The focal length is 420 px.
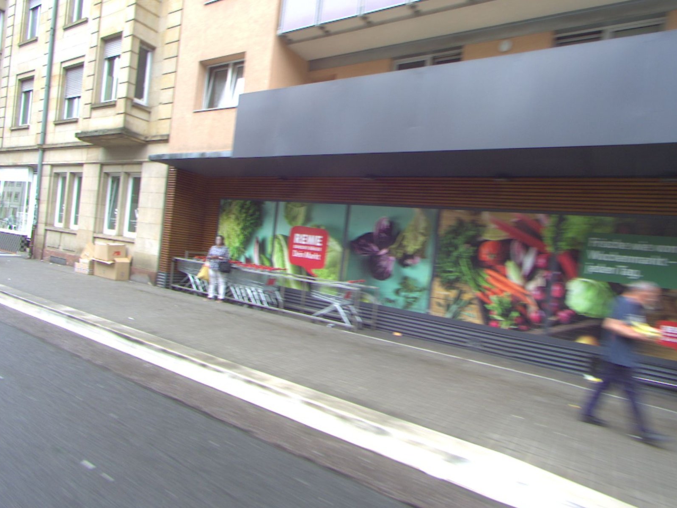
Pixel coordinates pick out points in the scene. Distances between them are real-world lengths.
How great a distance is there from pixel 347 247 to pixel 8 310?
6819mm

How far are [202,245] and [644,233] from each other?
10.5m

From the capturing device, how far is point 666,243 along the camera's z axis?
20.4ft

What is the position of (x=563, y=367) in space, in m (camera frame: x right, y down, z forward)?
(3.81, 1.84, 6.88)

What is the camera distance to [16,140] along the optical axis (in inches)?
678

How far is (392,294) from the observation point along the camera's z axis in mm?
8781

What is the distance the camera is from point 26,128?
16.6m

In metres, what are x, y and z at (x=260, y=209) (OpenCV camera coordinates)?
(-2.04, -1.12, 11.07)

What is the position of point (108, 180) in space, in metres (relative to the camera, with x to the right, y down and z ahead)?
(-7.33, -2.26, 13.74)

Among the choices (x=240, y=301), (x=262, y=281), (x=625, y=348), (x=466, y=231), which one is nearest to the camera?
(x=625, y=348)

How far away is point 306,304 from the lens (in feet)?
32.8

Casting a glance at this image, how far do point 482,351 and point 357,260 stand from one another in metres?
3.22

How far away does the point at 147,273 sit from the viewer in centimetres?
1188

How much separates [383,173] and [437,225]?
1534 mm

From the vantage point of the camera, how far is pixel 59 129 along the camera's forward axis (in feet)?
50.1

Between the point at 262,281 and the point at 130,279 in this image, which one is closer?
the point at 262,281

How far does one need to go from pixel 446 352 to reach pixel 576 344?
7.04 ft

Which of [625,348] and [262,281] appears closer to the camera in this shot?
[625,348]

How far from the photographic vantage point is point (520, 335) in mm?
7264

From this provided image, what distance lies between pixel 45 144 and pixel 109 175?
4.20m

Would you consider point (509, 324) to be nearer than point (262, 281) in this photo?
Yes

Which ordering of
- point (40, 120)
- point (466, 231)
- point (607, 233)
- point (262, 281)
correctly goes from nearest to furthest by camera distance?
point (607, 233), point (466, 231), point (262, 281), point (40, 120)

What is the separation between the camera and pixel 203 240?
12.3 metres
